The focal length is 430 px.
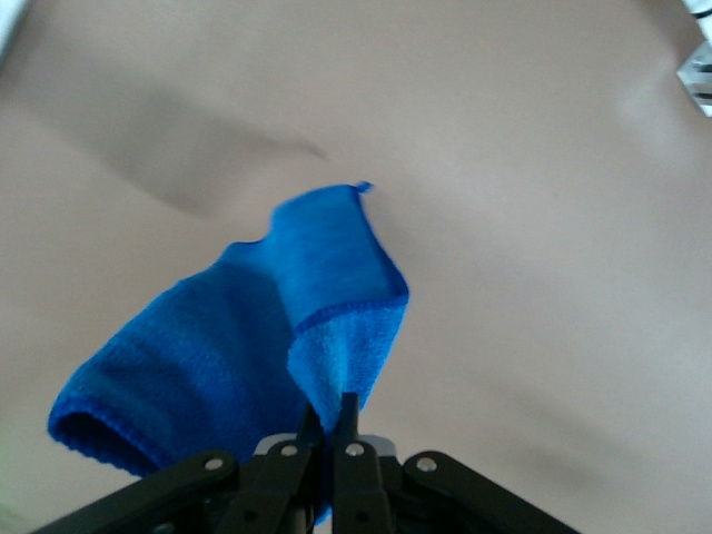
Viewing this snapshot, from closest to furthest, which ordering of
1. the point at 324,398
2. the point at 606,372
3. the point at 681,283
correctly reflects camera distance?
the point at 324,398
the point at 681,283
the point at 606,372

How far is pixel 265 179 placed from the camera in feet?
1.473

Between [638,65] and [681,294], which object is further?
[681,294]

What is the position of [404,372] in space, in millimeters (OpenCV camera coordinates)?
(62, 139, 597)

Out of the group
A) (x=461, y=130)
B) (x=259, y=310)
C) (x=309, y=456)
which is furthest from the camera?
(x=461, y=130)

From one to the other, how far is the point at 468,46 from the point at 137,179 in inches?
14.05

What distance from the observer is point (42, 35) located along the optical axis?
0.362 m

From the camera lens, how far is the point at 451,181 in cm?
48.9

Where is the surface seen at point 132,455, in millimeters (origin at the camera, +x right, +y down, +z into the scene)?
(-90, 73, 170)

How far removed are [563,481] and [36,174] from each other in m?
0.912

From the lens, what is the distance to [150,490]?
3.91 inches

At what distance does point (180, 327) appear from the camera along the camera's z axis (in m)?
0.194

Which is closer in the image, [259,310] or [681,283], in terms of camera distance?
[259,310]

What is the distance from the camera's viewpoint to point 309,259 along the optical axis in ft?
0.730

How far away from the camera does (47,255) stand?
1.444 feet

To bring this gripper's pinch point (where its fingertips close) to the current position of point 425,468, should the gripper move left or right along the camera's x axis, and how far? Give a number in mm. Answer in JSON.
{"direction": "right", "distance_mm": 27}

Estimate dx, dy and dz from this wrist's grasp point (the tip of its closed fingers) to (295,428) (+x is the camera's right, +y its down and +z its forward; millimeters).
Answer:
(-16, 2, 10)

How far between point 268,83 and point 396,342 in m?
0.344

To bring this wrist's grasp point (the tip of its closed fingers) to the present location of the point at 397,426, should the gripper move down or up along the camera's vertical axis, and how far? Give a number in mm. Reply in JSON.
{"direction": "down", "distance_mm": 168}

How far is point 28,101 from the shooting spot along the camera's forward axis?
0.380 meters

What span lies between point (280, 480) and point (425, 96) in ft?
1.382

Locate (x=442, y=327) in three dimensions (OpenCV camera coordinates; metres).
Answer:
(0.110, 0.075, 0.576)

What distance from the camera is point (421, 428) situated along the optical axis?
65.1 cm

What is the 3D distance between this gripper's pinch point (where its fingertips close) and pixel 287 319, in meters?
0.061

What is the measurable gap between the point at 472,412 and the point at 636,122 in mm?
446

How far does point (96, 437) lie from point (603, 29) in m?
0.556
